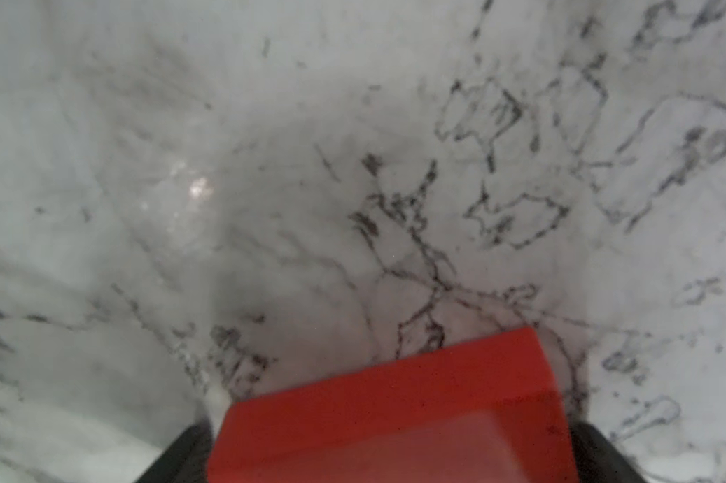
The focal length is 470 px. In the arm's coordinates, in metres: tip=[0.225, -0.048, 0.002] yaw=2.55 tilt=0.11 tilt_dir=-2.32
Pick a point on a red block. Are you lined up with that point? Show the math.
Red block: pixel (466, 450)
Where the gripper would land: (380, 446)
Gap right in the picture ≈ 0.013 m
Gap up in the picture ≈ 0.016 m
Picture right, in the arm's axes = (cos(yaw), sin(yaw)) = (cos(2.55), sin(2.55)) = (-0.830, 0.558)
Picture up, in the arm's axes = (-sin(yaw), cos(yaw)) = (-0.558, -0.830)
Move = gap right × picture right + gap up × picture up = 0.013 × (-0.830, 0.558) + 0.016 × (-0.558, -0.830) = (-0.020, -0.006) m
Target = tip + move = (0.225, -0.048) + (-0.020, -0.006) = (0.205, -0.054) m
Distance to move = √((-0.020)² + (-0.006)²) = 0.021 m
Lined up (within 0.02 m)? 0.021 ≥ 0.02, so no
